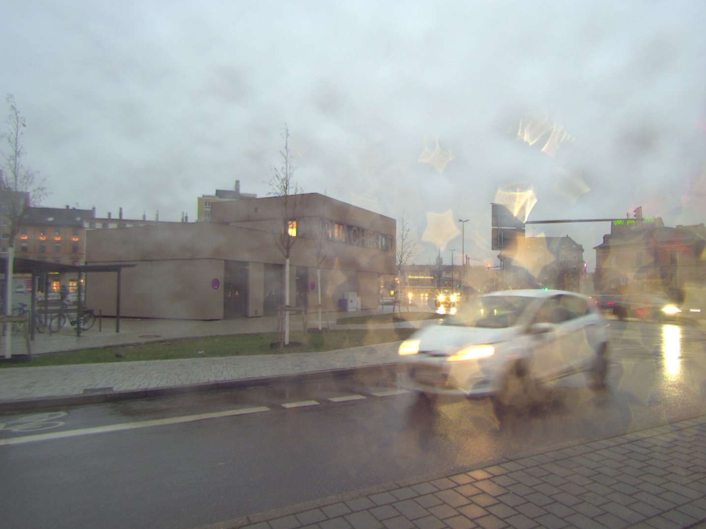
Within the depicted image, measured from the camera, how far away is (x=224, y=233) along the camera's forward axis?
79.9ft

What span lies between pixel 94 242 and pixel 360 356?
22.8 metres

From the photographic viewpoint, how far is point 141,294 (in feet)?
84.1

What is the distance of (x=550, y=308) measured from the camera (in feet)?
21.6

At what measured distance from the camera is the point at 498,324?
647 cm

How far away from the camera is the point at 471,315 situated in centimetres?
645

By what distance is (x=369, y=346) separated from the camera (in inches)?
463

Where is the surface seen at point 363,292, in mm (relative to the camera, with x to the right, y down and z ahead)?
(821, 2119, 37508)

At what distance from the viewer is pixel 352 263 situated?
36054 mm

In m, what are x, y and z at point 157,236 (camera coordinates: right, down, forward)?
(-9.81, -1.33, 25.20)

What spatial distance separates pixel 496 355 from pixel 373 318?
18.7 meters

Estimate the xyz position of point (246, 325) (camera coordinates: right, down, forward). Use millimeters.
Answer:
(-4470, 2471, 20706)

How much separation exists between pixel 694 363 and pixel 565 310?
3992 mm

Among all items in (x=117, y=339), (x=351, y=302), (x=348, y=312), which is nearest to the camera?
(x=117, y=339)

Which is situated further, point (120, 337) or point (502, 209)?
point (502, 209)

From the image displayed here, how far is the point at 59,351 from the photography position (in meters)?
13.5

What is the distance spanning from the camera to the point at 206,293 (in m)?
23.4

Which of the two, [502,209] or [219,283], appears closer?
[219,283]

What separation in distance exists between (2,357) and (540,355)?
11.3 meters

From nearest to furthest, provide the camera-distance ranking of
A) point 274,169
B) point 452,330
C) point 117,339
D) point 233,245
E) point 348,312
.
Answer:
point 452,330
point 274,169
point 117,339
point 233,245
point 348,312

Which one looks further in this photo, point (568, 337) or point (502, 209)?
point (502, 209)

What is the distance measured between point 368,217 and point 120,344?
2505 cm

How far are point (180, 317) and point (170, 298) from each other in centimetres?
141
